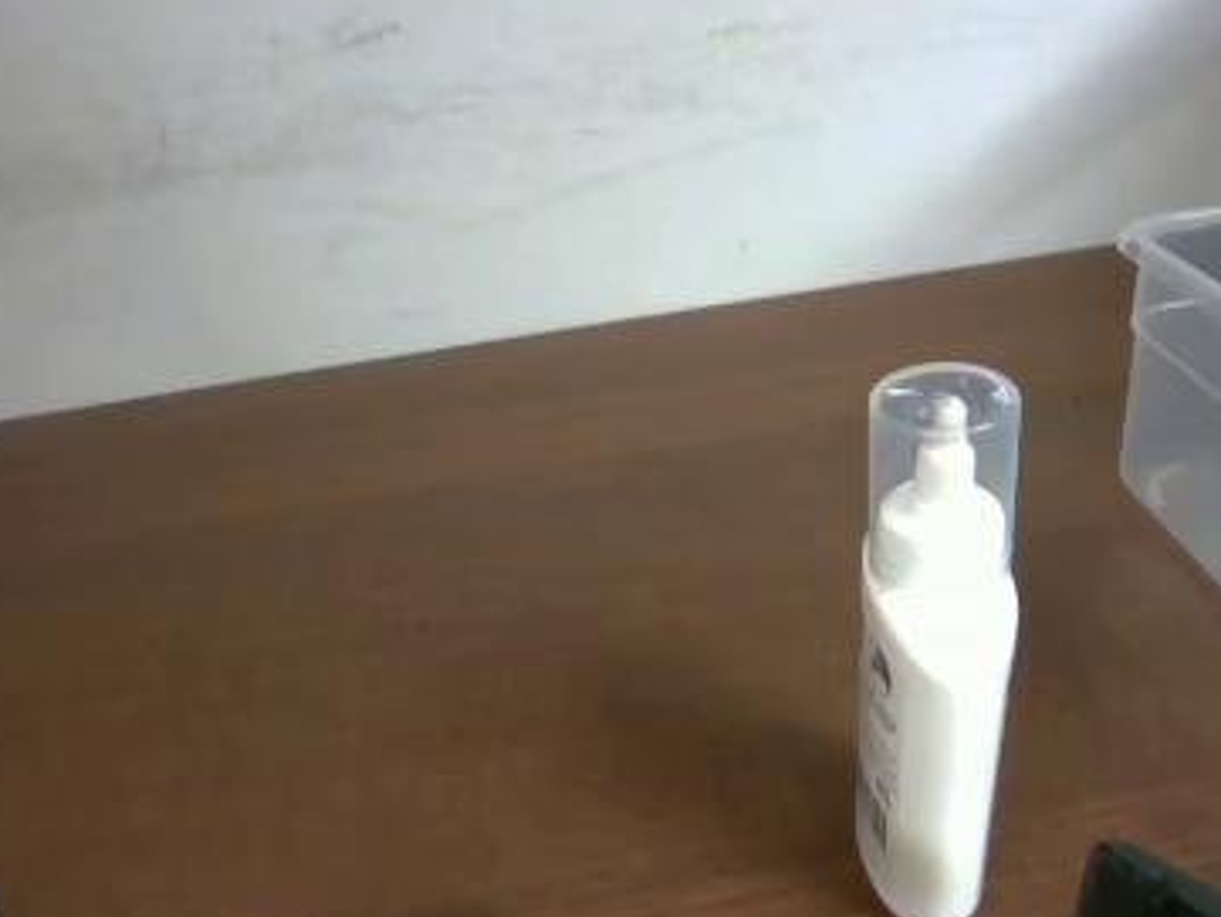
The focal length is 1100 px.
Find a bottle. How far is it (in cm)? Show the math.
Location: (938, 590)
Opposite edges: (864, 645), (1013, 649)
Apparent size = √((1013 − 864)² + (649 − 645)²) = 149 px
Actual size ≈ 3.0 cm
Depth = focal length × actual size / apparent size = 1100 × 3.0 / 149 = 22.1 cm
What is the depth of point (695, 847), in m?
0.309
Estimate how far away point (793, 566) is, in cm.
41.3
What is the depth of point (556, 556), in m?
0.438
